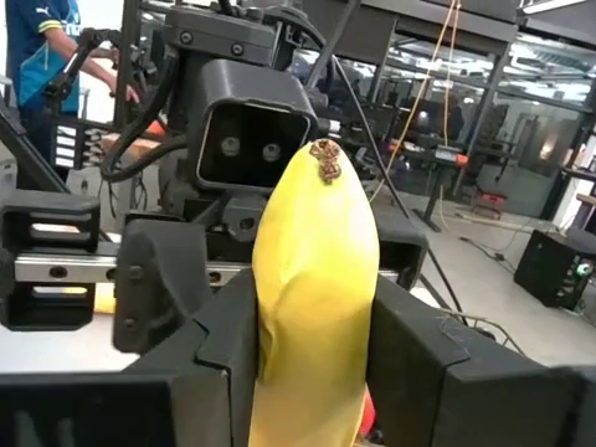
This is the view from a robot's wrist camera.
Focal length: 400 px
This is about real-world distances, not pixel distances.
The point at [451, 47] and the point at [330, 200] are 180.3in apart.
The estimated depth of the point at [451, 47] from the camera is 159.6in.
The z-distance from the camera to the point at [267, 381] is 3.7in.
